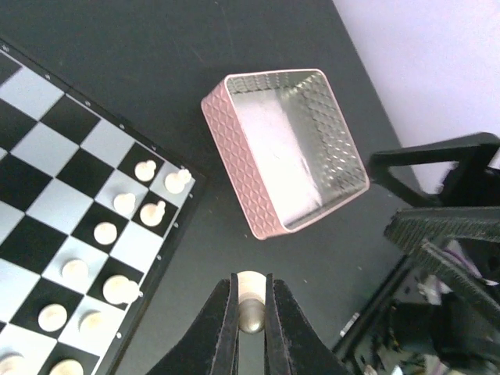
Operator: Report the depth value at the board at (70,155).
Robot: 24cm.
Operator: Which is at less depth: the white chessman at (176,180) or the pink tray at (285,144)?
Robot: The white chessman.
